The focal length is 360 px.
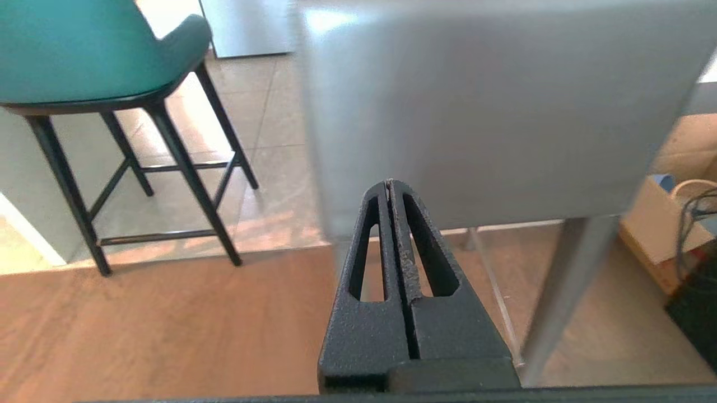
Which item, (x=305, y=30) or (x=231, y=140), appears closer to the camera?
(x=305, y=30)

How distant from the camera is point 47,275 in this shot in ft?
3.588

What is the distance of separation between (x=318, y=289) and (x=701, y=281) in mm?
920

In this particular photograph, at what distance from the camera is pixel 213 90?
3.514 ft

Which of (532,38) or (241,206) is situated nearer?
(532,38)

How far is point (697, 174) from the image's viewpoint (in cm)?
107.8

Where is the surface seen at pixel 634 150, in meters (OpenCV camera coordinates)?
(0.300, -0.056, 0.389)

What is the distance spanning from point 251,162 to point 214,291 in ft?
2.108

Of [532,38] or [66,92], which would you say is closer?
[532,38]

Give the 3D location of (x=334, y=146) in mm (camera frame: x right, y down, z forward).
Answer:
(-24, -53, 342)

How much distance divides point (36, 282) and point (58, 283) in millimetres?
72

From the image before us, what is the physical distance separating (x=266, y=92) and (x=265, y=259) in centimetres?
123.5

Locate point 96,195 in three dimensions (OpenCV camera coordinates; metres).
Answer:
(-0.946, -0.025, 1.281)

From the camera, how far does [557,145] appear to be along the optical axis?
1.219 feet

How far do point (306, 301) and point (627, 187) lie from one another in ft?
2.596

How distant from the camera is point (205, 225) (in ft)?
4.025

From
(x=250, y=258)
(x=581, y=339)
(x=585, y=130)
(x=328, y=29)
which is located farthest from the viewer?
(x=250, y=258)

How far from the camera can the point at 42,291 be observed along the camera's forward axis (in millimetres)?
1048

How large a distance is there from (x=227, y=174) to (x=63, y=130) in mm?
561

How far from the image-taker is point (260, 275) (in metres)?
1.069

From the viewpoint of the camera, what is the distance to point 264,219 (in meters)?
1.244

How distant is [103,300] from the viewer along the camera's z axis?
101.7cm

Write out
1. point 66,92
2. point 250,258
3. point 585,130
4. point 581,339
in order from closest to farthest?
1. point 585,130
2. point 66,92
3. point 581,339
4. point 250,258
